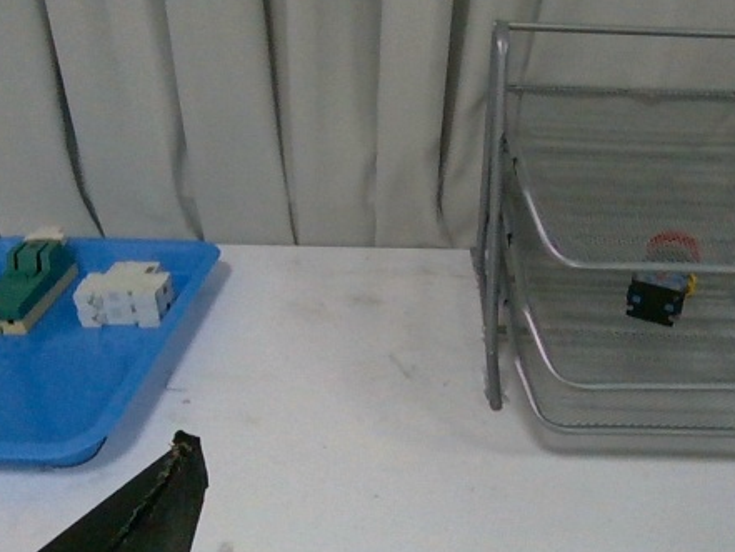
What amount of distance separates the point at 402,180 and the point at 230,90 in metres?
0.19

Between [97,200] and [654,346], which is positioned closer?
[654,346]

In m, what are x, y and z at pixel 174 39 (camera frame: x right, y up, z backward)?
(-0.178, 0.218, -0.635)

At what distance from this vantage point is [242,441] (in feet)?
1.57

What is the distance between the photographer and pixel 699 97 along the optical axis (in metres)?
0.63

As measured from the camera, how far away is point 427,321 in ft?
2.04

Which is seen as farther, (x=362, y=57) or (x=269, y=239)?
(x=269, y=239)

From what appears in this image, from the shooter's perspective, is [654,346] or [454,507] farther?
[654,346]

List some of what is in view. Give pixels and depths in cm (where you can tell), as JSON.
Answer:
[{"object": "rack", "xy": [704, 237]}, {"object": "green-and-beige switch", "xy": [20, 277], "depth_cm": 63.8}]

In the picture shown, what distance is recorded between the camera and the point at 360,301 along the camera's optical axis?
0.66 metres

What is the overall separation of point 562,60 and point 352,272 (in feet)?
0.96

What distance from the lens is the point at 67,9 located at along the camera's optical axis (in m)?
0.64

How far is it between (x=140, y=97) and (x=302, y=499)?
43.8cm

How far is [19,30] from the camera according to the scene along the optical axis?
0.65 m

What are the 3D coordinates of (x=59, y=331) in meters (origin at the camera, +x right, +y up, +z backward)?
(-0.278, -0.050, -0.613)

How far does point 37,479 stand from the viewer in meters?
0.45

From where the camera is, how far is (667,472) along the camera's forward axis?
439 mm

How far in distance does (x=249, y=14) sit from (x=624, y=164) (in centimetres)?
39.3
